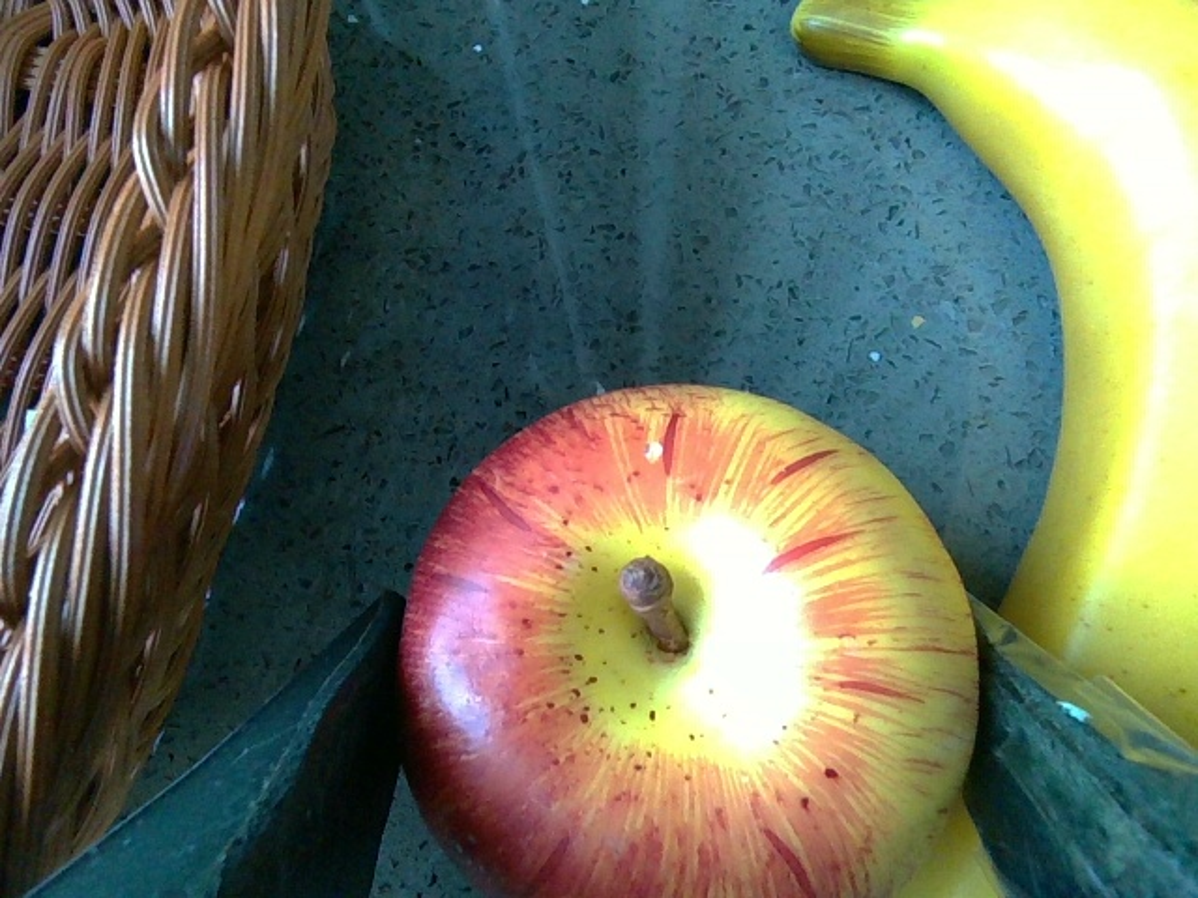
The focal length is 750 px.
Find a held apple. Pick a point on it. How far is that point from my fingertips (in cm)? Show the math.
Where the fingertips would meet: at (663, 616), depth ≈ 10.2 cm
Held apple: at (693, 618), depth ≈ 8.2 cm
Forward = object depth - fingertip depth = 8.2 - 10.2 = -2.0 cm
Right of the fingertips ≈ 0.2 cm
Down from the fingertips ≈ -0.4 cm
Total distance = √(forward² + right² + down²) = √((-2.0)² + 0.2² + (-0.4)²) = 2.0 cm
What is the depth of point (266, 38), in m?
0.087
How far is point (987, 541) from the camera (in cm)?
14.1
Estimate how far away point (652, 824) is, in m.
0.071
